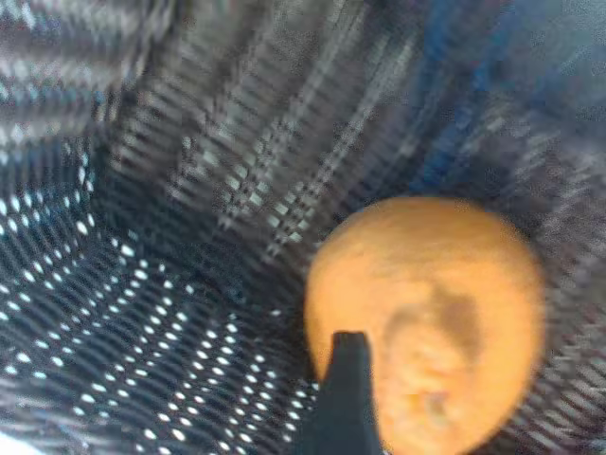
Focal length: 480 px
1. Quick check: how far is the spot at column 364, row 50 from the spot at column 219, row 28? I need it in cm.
~6.9 centimeters
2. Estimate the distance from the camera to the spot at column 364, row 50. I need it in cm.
~22.7 centimeters
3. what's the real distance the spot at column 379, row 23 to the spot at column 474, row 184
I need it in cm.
~8.7 centimeters
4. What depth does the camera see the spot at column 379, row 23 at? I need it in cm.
~22.2 centimeters
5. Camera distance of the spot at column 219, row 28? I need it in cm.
~23.1 centimeters
